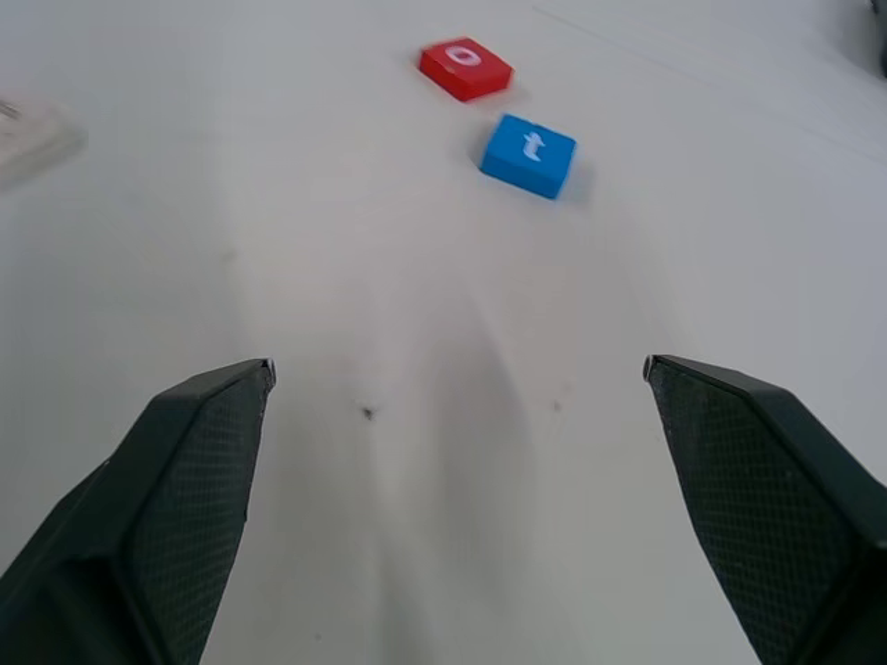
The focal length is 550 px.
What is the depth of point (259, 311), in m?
0.16
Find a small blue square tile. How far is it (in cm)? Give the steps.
Location: (528, 155)
Edge pixels: (489, 140), (567, 170)
Size in pixels = √((567 - 489)² + (170 - 140)²) = 84 px
Real size ≈ 3.4 cm
Distance = focal length · real size / size in pixels = 550 · 3.4 / 84 = 22.3 cm
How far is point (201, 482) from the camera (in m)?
0.07
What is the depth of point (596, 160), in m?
0.25
